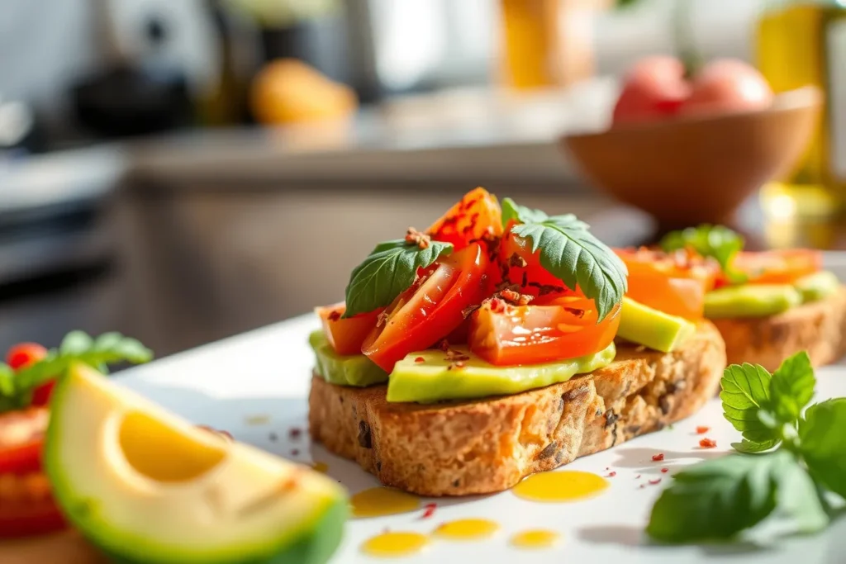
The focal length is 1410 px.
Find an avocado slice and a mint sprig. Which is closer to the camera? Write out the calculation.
Avocado slice: pixel (479, 376), depth ≈ 32.9 cm
Mint sprig: pixel (765, 473), depth ≈ 28.8 cm
Compare the depths: 28.8 < 32.9
Closer: mint sprig
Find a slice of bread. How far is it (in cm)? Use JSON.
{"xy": [515, 419], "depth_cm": 33.4}
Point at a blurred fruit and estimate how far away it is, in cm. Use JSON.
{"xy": [297, 95], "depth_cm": 107.7}
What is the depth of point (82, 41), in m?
1.216
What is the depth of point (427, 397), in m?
0.331
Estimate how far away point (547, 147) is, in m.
0.751
